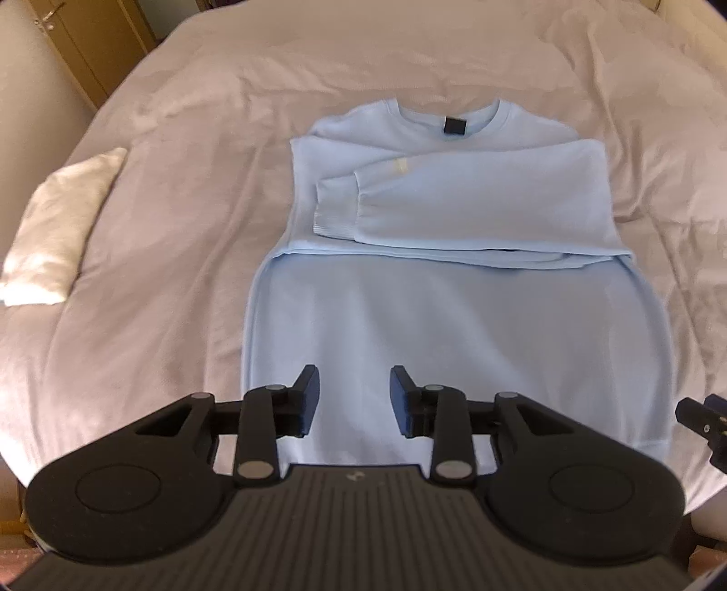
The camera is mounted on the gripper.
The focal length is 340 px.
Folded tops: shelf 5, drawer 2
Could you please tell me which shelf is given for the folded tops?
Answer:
Shelf 5
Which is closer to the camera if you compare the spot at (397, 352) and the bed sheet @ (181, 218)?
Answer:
spot at (397, 352)
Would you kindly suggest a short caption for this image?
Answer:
Robot grippers folding a blue top
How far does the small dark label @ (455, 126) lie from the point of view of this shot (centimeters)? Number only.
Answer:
43.9
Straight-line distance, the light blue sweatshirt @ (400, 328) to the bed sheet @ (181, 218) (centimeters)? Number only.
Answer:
32.2
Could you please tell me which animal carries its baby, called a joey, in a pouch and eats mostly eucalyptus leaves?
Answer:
The koala
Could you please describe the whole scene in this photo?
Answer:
A light blue long-sleeved top lies partly folded on a wrinkled beige sheet, with its sleeves brought in across the chest. Black gripper parts reach in from the bottom edge of the view. A cream-coloured soft item rests to the left, and part of a brown door shows in the top left corner.
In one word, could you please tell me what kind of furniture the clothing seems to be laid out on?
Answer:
Bed
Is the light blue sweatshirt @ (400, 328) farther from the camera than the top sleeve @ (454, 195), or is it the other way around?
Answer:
top sleeve
